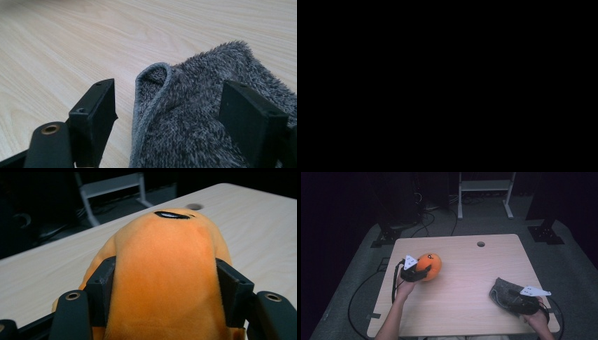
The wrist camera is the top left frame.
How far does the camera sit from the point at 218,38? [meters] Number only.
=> 0.231
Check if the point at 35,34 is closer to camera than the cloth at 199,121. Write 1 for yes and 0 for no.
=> 0
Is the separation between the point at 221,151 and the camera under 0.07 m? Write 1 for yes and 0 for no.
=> 0
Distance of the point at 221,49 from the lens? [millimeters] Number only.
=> 166
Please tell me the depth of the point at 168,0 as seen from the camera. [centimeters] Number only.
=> 30.7
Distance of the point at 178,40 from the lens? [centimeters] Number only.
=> 23.6
